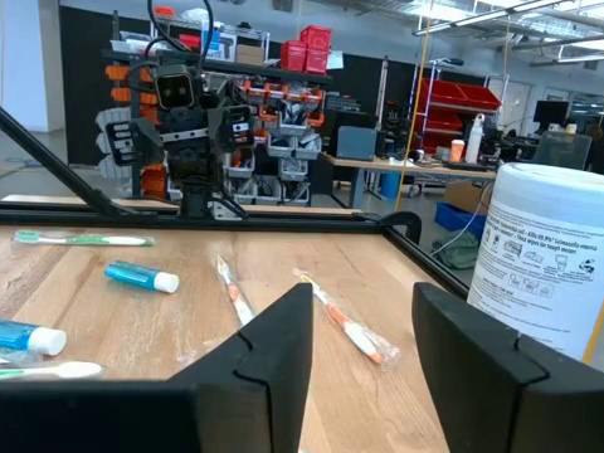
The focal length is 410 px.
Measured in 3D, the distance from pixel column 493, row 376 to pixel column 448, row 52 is 229.0 in.
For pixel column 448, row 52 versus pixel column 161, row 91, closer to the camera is pixel column 161, row 91.
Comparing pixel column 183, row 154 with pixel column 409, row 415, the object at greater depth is pixel column 183, row 154.
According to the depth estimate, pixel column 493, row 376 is 2.5 in from the camera.
